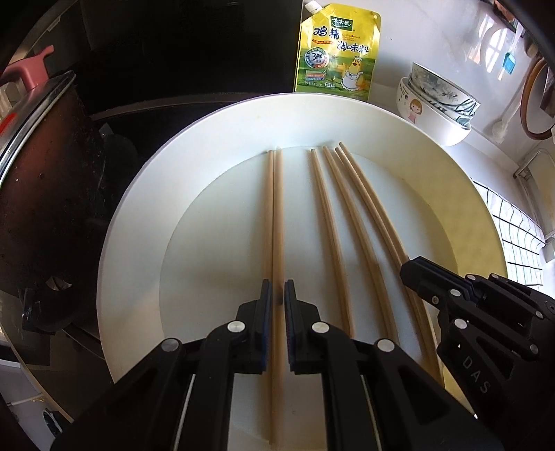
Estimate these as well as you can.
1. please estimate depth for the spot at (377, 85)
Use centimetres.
27.1 centimetres
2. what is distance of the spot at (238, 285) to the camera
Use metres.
0.138 metres
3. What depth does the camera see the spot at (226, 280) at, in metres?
0.139 metres
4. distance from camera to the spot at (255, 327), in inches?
3.0 inches
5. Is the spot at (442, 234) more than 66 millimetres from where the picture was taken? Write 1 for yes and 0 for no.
1
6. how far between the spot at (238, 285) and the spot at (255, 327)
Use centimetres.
6.4 centimetres
